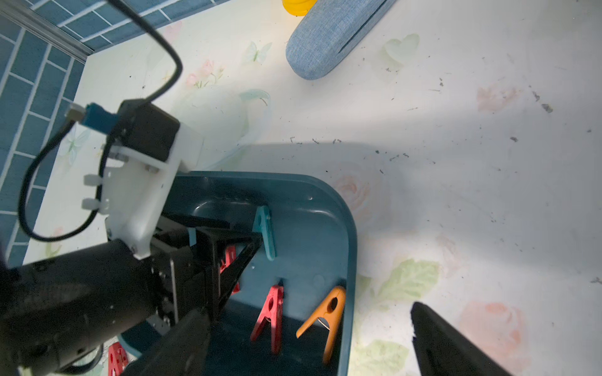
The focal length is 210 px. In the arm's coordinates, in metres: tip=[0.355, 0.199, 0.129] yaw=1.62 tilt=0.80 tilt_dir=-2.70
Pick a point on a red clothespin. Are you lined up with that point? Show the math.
Red clothespin: pixel (270, 314)
Spot straight below the gripper: (351, 284)
Error right in the picture ~ -0.077 m
Error up in the picture ~ -0.028 m
Picture right, in the arm's axes = (cos(yaw), sin(yaw)) = (cos(1.62), sin(1.62)) = (-0.049, 0.999)
Picture up, in the arm's axes = (-sin(yaw), cos(yaw)) = (-0.999, -0.049)
Move = error right * picture right + error up * picture up = -0.077 * (-0.049, 0.999) + (-0.028) * (-0.999, -0.049) = (0.032, -0.076) m
Goal = tip + move = (0.355, 0.199) + (0.032, -0.076) = (0.387, 0.123) m
Length of the move = sqrt(0.032**2 + (-0.076)**2) = 0.082 m
Lined up (within 0.02 m)? 0.082 >= 0.02, so no
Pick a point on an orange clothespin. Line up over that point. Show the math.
Orange clothespin: pixel (329, 310)
Spot straight below the gripper: (351, 284)
Error right in the picture ~ -0.019 m
Error up in the picture ~ -0.020 m
Picture right, in the arm's axes = (cos(yaw), sin(yaw)) = (cos(1.62), sin(1.62)) = (-0.049, 0.999)
Picture up, in the arm's axes = (-sin(yaw), cos(yaw)) = (-0.999, -0.049)
Move = error right * picture right + error up * picture up = -0.019 * (-0.049, 0.999) + (-0.020) * (-0.999, -0.049) = (0.021, -0.018) m
Goal = tip + move = (0.355, 0.199) + (0.021, -0.018) = (0.376, 0.181) m
Length of the move = sqrt(0.021**2 + (-0.018)**2) = 0.028 m
Lined up before the move (within 0.02 m)? 0.028 >= 0.02, so no
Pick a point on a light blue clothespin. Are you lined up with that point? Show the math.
Light blue clothespin: pixel (262, 223)
Spot straight below the gripper: (351, 284)
Error right in the picture ~ -0.091 m
Error up in the picture ~ 0.056 m
Picture right, in the arm's axes = (cos(yaw), sin(yaw)) = (cos(1.62), sin(1.62)) = (-0.049, 0.999)
Picture up, in the arm's axes = (-sin(yaw), cos(yaw)) = (-0.999, -0.049)
Move = error right * picture right + error up * picture up = -0.091 * (-0.049, 0.999) + 0.056 * (-0.999, -0.049) = (-0.051, -0.094) m
Goal = tip + move = (0.355, 0.199) + (-0.051, -0.094) = (0.304, 0.105) m
Length of the move = sqrt((-0.051)**2 + (-0.094)**2) = 0.107 m
Lined up (within 0.02 m)? 0.107 >= 0.02, so no
